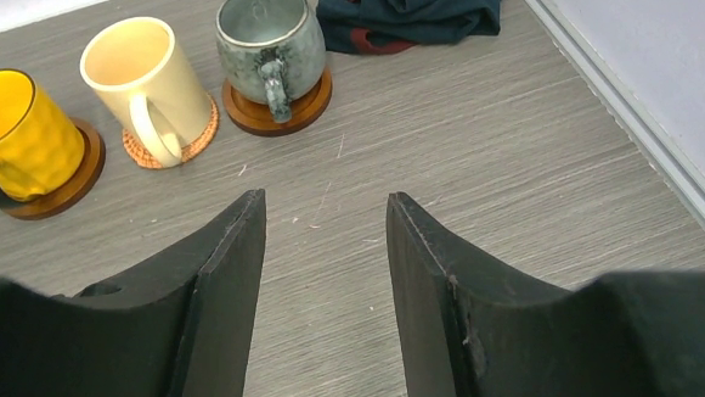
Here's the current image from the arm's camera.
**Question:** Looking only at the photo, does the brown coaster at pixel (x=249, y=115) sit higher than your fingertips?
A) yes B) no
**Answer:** A)

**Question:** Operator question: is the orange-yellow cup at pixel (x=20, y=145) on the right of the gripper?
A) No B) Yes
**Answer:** A)

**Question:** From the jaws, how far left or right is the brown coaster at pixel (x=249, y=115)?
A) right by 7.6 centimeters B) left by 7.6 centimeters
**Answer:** B)

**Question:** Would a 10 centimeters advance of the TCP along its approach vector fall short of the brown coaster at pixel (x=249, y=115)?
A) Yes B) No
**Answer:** A)

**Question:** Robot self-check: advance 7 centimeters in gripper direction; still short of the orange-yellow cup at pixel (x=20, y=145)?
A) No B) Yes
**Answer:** B)

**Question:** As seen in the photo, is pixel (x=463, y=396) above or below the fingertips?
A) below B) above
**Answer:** A)

